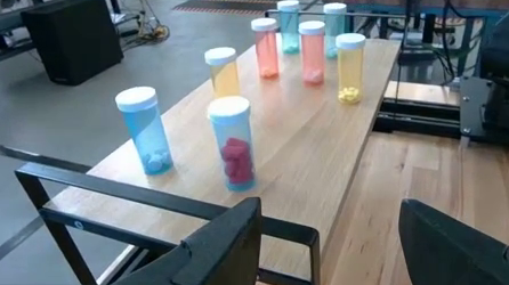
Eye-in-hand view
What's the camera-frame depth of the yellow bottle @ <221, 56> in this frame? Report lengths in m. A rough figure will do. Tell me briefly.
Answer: 0.31 metres, roughly.
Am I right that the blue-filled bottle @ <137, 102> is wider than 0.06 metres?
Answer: No.
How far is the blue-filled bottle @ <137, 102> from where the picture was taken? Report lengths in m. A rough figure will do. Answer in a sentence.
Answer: It's 0.24 metres away.
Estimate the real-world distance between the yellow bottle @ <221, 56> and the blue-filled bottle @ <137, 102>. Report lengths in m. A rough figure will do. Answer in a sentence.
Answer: That's roughly 0.09 metres.
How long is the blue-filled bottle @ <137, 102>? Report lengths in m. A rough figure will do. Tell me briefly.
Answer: 0.06 metres.
